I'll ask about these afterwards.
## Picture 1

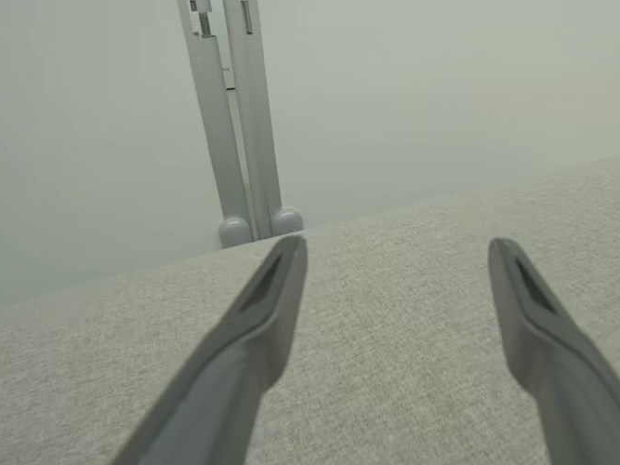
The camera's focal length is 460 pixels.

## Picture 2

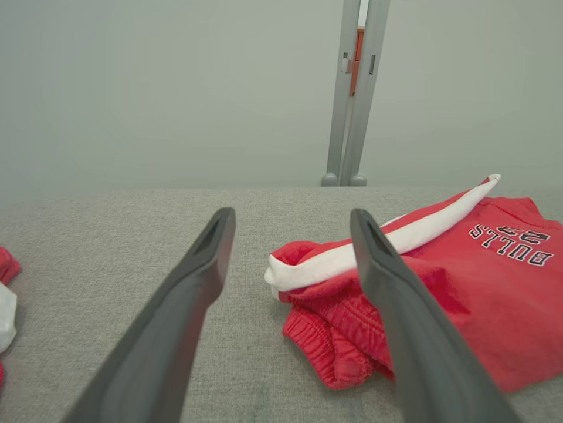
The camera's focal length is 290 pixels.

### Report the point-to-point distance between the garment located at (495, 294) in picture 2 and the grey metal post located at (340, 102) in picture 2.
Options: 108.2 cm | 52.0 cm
52.0 cm

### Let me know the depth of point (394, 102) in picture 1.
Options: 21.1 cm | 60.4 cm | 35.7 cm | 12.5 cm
60.4 cm

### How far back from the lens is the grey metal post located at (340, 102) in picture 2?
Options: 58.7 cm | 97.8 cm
58.7 cm

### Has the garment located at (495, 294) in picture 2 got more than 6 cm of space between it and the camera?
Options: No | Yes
Yes

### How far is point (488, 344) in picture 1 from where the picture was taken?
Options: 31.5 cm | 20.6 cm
20.6 cm

